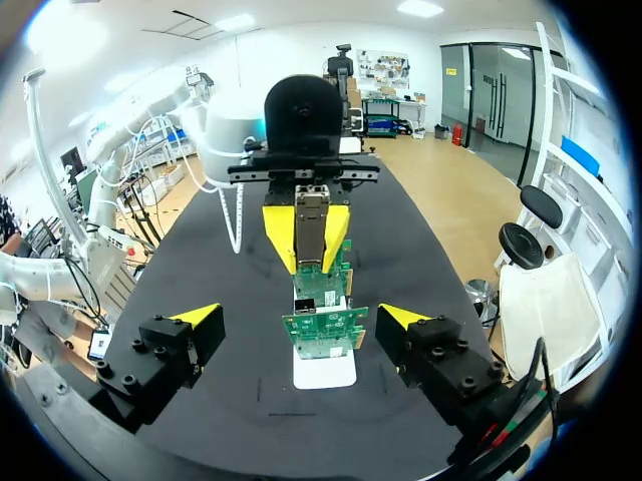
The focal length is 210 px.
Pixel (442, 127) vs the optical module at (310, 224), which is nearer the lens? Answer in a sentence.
Between the optical module at (310, 224) and pixel (442, 127), the nearer to the camera turns out to be the optical module at (310, 224).
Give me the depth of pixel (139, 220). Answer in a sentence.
From the viewpoint of this photo, pixel (139, 220) is 1.34 m away.
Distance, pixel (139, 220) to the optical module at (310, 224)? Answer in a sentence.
The real-world distance between pixel (139, 220) and the optical module at (310, 224) is approximately 1.86 m.
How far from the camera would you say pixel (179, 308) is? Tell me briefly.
The distance between the lens and pixel (179, 308) is 0.32 m.
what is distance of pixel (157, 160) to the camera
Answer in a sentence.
By my estimate, pixel (157, 160) is 3.78 m from the camera.
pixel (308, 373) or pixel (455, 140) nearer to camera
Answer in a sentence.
Comparing how far pixel (308, 373) and pixel (455, 140) are from the camera, the nearer is pixel (308, 373).
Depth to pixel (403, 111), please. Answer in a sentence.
From the viewpoint of this photo, pixel (403, 111) is 3.46 m away.
